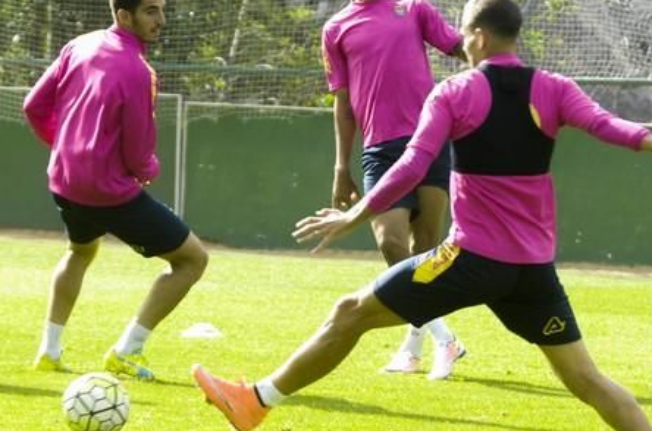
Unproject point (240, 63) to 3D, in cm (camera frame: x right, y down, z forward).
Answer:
(-98, -174, 4362)

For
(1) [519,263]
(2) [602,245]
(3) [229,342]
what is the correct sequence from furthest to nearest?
(2) [602,245] → (3) [229,342] → (1) [519,263]

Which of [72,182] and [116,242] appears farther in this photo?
[116,242]

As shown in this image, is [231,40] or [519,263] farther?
[231,40]

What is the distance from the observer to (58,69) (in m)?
19.9

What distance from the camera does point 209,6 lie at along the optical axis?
144ft

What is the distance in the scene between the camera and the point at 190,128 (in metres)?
43.2

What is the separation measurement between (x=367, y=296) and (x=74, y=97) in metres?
5.63

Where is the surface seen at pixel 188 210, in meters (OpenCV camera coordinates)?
(-1.55, -0.06, 42.85)

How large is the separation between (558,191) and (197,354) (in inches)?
675

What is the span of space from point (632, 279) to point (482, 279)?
22591 millimetres

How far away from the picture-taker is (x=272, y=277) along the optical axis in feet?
112

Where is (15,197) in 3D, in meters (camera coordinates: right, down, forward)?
(-3.65, -0.22, 44.79)

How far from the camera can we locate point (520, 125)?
13824 millimetres

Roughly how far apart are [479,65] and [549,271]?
0.81 m

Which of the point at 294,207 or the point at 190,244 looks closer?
the point at 190,244

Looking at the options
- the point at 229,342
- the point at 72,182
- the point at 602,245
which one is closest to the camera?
the point at 72,182

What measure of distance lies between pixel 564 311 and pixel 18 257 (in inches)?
913

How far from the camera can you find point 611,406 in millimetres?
13987

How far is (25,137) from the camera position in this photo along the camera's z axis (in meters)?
44.7

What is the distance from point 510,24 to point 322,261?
2469 centimetres

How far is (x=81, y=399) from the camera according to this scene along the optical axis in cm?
1562

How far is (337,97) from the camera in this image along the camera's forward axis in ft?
70.1
